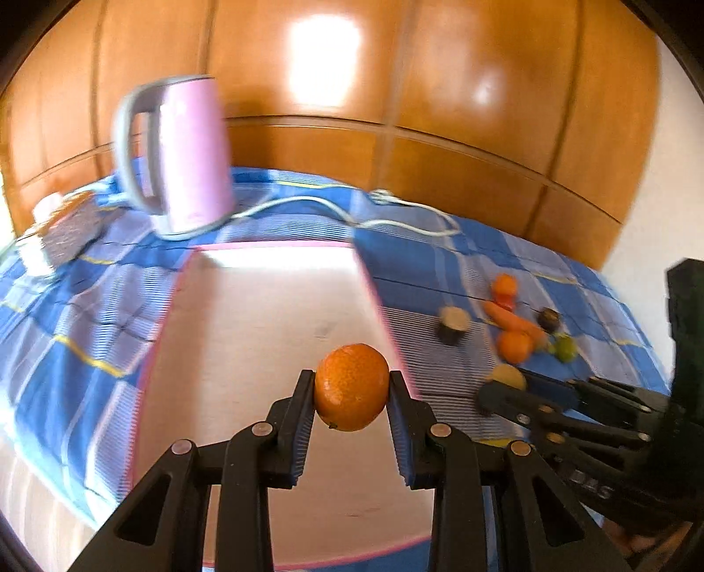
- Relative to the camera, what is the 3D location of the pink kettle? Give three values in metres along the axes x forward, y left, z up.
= (0.298, 0.222, 0.154)
